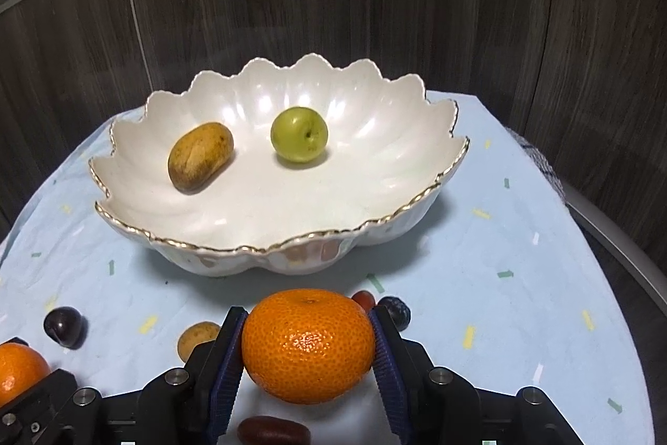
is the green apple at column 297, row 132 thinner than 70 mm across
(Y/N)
Y

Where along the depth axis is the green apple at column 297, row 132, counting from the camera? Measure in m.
Roughly 0.254 m from the viewpoint.

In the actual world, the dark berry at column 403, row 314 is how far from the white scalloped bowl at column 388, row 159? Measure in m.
Somewhere around 0.149 m.

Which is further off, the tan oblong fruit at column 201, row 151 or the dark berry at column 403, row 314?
The tan oblong fruit is further.

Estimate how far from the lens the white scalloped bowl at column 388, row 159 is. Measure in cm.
Its depth is about 27.0 cm.

